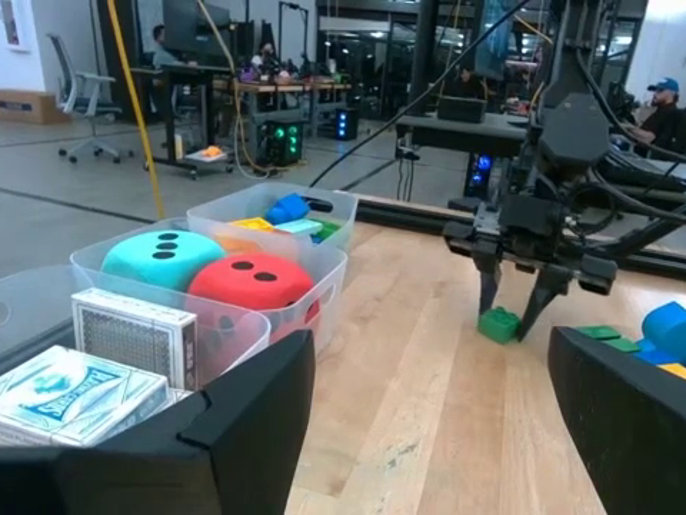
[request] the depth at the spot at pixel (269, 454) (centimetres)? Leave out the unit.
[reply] 7.8
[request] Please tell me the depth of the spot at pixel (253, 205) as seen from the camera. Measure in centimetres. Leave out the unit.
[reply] 62.0
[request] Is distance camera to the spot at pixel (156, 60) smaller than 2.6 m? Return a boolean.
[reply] false
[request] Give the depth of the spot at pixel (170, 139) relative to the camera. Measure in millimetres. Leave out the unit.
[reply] 3591
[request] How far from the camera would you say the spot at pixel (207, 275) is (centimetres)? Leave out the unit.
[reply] 37.6
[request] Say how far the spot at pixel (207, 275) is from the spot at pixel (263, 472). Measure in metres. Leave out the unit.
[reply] 0.315
